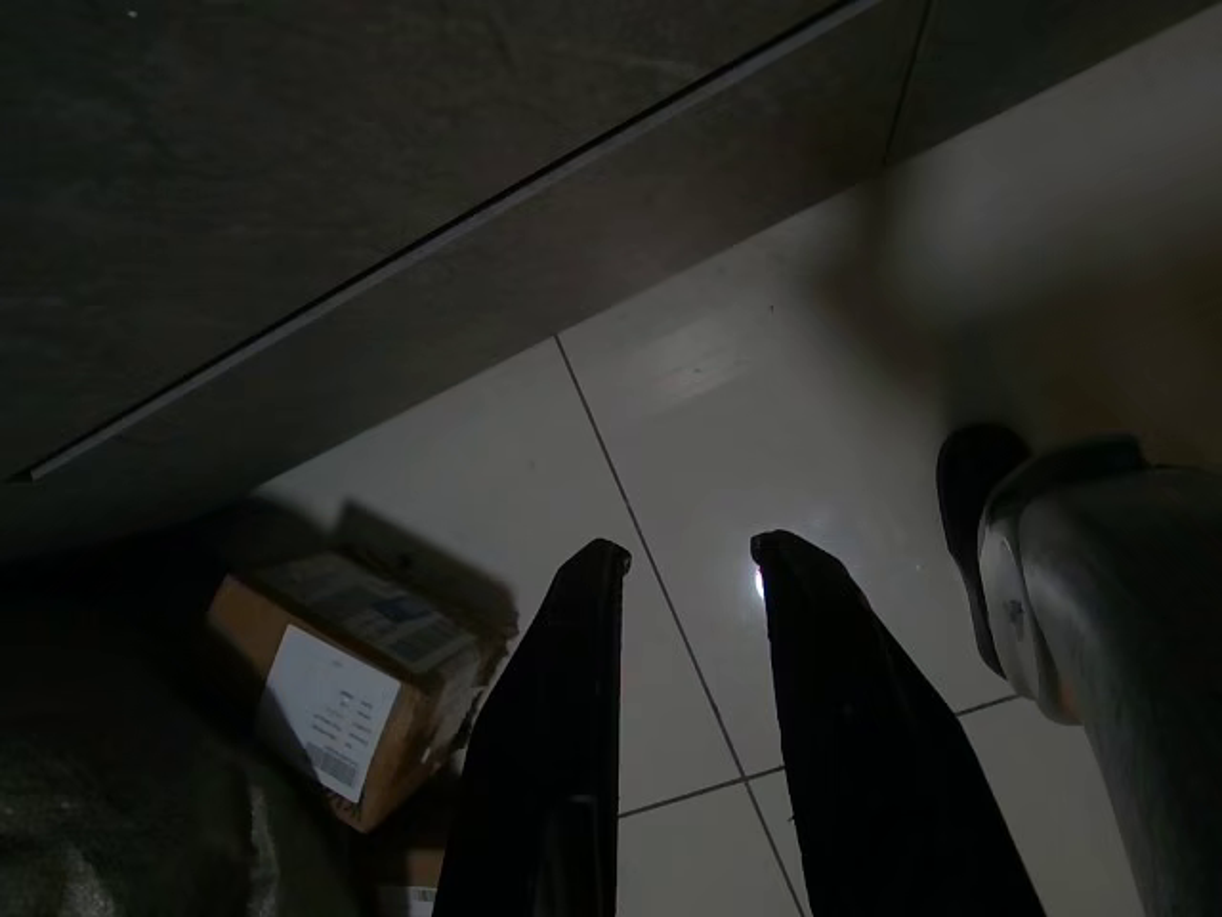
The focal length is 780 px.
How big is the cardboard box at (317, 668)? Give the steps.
Physical span ≈ 22.3 cm
Edges: (211, 612), (452, 741)
Span in the image = √((452 − 211)² + (741 − 612)²) = 273 px
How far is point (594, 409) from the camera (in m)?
0.70
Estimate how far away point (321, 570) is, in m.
0.67
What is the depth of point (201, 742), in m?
0.54
